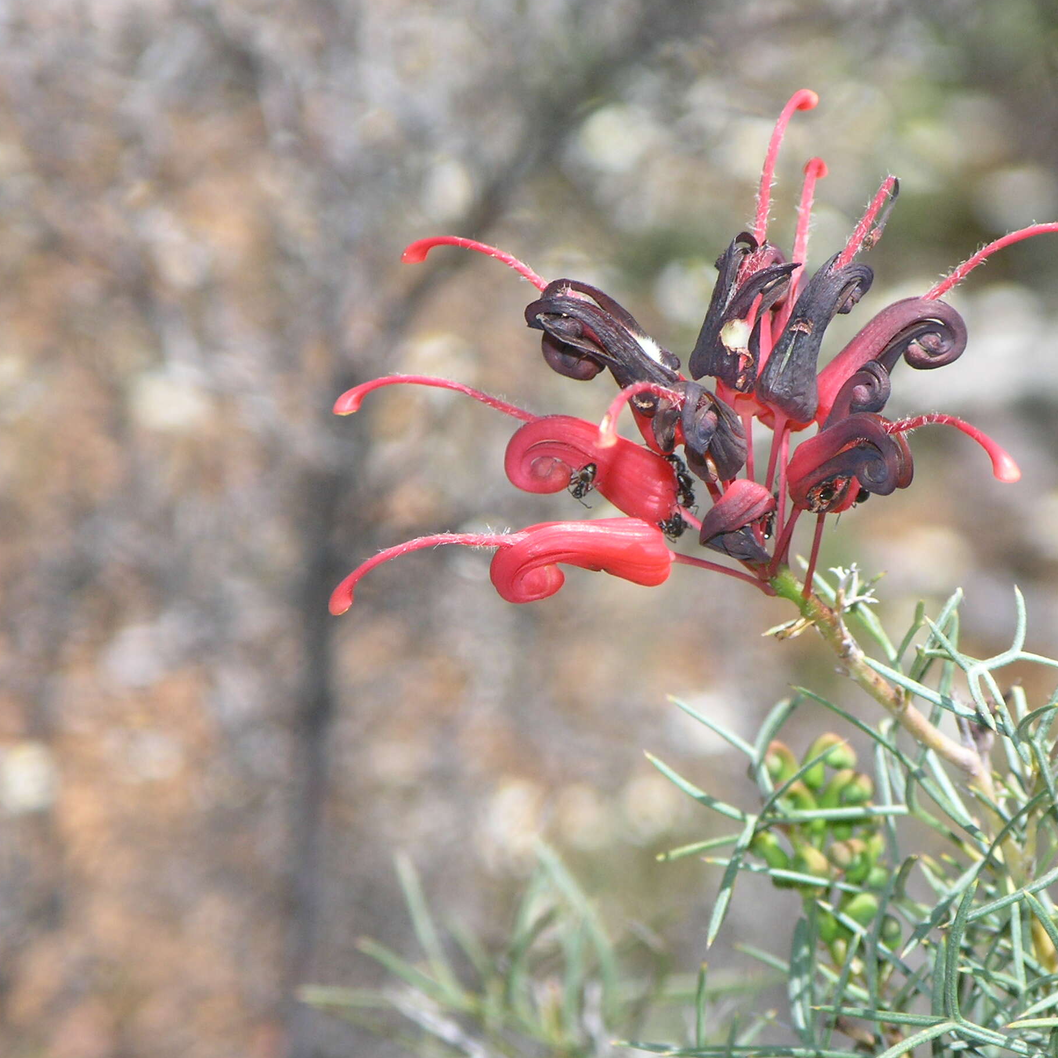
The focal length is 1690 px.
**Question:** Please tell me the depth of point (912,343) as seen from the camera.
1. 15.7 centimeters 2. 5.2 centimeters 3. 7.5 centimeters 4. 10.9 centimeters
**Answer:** 4.

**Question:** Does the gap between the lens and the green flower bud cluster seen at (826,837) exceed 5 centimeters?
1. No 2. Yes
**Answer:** 2.

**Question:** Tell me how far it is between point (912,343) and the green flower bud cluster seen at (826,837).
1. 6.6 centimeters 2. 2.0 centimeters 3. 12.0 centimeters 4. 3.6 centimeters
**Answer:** 4.

